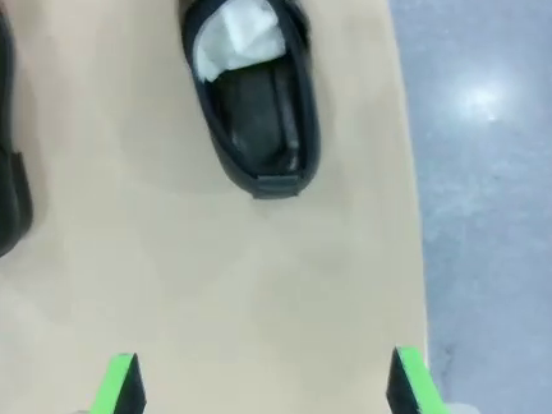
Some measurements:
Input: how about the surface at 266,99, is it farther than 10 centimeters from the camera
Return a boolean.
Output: true
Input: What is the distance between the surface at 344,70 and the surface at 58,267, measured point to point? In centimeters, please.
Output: 28.4 centimeters
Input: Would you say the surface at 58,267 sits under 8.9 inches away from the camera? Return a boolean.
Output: false
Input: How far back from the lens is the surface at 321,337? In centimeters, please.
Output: 38.6 centimeters
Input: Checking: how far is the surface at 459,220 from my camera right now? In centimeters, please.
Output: 130.0 centimeters
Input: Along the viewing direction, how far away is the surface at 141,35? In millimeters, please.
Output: 326 millimeters
